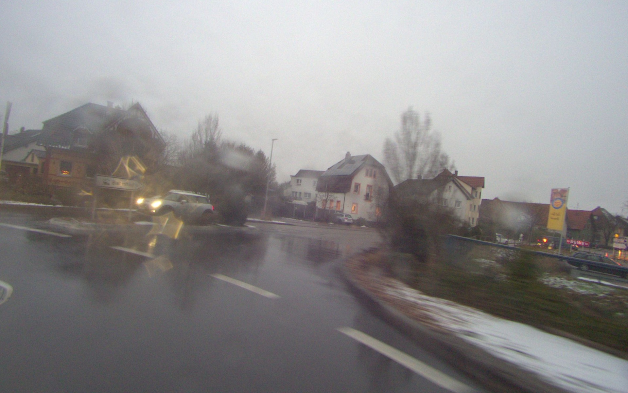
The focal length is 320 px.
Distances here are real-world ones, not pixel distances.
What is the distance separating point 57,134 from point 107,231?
2955 centimetres

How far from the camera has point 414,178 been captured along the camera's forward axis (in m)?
12.6

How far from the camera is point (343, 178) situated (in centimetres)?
4948

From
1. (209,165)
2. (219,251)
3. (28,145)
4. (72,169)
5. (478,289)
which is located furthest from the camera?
(28,145)

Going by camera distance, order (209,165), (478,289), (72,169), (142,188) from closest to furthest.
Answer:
(478,289) → (142,188) → (209,165) → (72,169)

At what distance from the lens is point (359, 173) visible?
162 ft

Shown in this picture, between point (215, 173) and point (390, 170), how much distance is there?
1284 centimetres

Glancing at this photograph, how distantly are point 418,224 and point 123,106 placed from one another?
2021cm

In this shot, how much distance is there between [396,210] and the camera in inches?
569

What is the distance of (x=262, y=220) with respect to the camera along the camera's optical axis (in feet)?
91.5

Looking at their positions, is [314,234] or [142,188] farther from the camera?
[314,234]

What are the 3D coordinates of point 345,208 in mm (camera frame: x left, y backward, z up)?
(-4529, -48502, -467)

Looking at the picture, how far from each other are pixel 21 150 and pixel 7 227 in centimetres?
5228

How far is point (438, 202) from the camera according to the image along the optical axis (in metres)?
12.2

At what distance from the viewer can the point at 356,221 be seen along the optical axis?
49.5 meters

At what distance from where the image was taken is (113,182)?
1077 cm

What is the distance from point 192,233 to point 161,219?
4.61ft

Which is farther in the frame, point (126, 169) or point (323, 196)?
point (323, 196)

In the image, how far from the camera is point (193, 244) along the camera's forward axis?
13559mm

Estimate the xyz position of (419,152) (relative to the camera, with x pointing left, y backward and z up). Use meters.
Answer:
(-4.12, -12.73, 1.99)

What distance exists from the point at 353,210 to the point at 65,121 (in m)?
36.7

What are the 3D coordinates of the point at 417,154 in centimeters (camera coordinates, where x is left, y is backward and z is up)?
(-403, -1272, 191)

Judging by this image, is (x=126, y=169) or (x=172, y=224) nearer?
(x=172, y=224)
